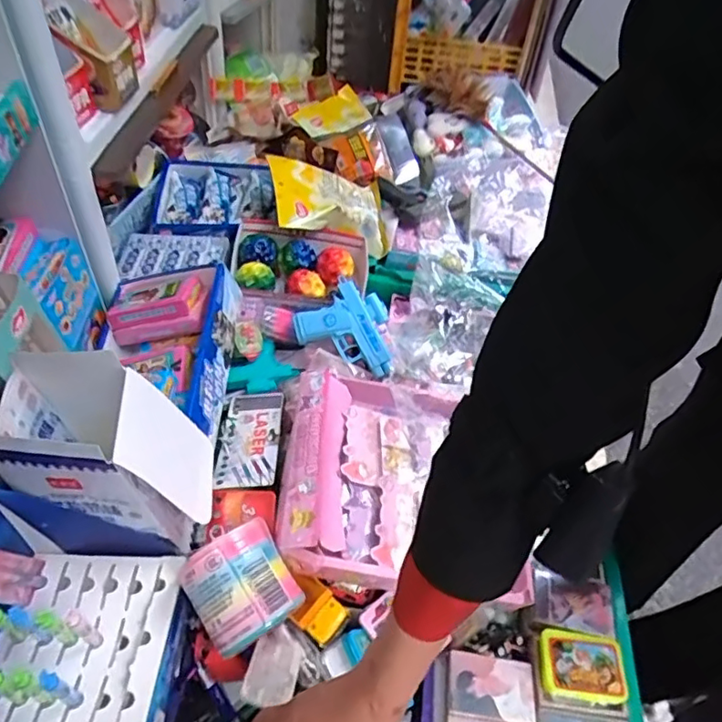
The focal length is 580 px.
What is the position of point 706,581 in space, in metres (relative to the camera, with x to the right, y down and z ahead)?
(0.606, 0.386, 1.019)

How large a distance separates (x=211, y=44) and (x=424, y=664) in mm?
1030

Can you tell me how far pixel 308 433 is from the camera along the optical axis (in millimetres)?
664

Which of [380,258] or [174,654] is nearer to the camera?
[174,654]

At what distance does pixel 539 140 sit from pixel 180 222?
72.7cm

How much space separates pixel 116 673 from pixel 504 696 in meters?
0.374

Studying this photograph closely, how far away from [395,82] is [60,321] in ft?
3.217

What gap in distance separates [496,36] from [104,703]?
142.9cm

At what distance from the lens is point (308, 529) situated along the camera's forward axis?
1.899ft

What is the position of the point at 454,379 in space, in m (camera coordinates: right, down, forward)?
(0.141, 0.028, 0.878)

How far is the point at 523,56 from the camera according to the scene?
126.4 centimetres

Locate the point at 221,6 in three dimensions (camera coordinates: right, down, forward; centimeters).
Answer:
(-24.9, -63.4, 104.2)

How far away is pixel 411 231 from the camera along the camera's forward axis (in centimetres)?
104.6

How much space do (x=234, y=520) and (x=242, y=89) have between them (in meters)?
0.916

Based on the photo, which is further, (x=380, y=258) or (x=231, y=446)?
(x=380, y=258)

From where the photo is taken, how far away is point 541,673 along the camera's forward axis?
602 millimetres

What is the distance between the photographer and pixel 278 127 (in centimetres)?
108.4

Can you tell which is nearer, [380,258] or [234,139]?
[380,258]

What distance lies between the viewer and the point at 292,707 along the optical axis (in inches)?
17.10

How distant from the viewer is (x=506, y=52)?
1.298 meters

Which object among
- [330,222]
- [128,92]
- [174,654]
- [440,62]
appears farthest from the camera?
[440,62]

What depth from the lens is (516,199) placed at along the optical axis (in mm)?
1075

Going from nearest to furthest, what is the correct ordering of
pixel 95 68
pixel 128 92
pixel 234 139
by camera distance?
pixel 95 68, pixel 128 92, pixel 234 139
